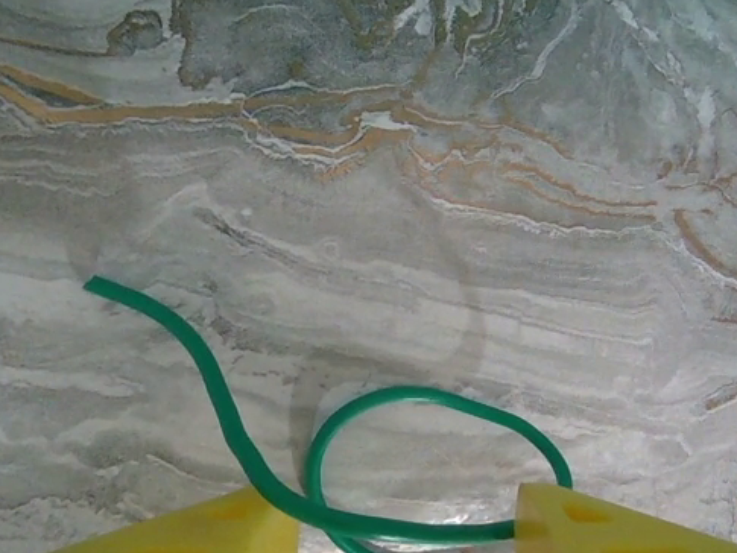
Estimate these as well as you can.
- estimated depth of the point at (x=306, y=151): 11.4 cm
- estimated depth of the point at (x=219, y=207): 10.9 cm
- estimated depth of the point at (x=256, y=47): 11.0 cm
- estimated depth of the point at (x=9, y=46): 9.9 cm
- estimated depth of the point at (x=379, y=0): 11.7 cm
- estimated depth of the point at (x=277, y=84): 11.2 cm
